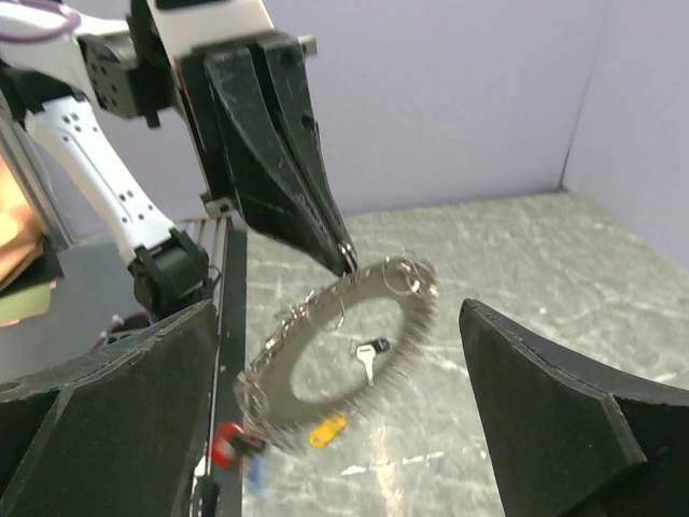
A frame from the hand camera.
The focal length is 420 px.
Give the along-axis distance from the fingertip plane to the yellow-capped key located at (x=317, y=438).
6.2 cm.

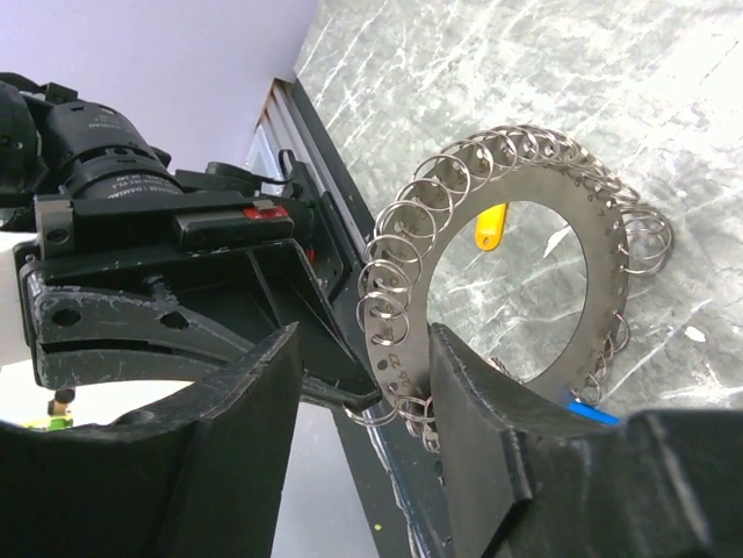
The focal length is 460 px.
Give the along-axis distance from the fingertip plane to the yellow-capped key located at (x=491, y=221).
14.1 cm.

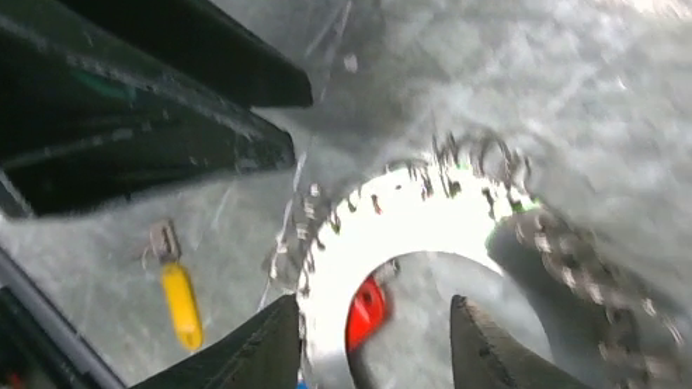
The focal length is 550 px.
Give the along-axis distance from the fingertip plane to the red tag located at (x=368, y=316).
3.5 cm.

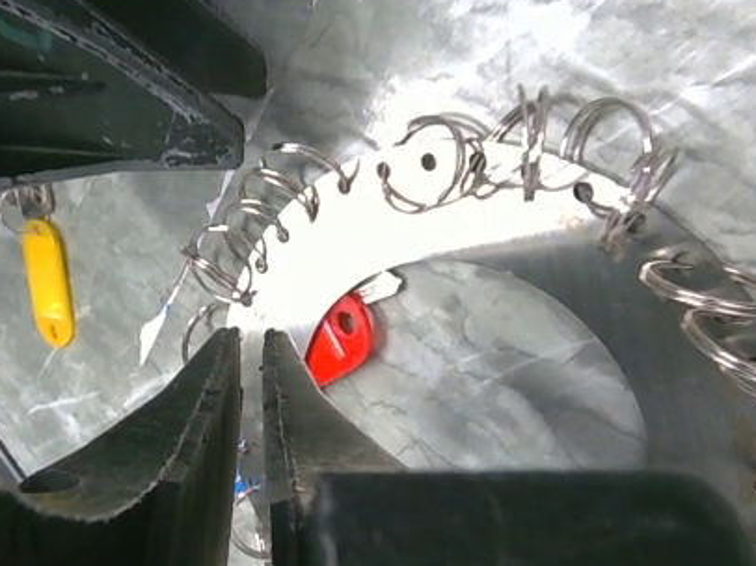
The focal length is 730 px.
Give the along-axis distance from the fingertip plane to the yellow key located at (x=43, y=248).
9.0 cm.

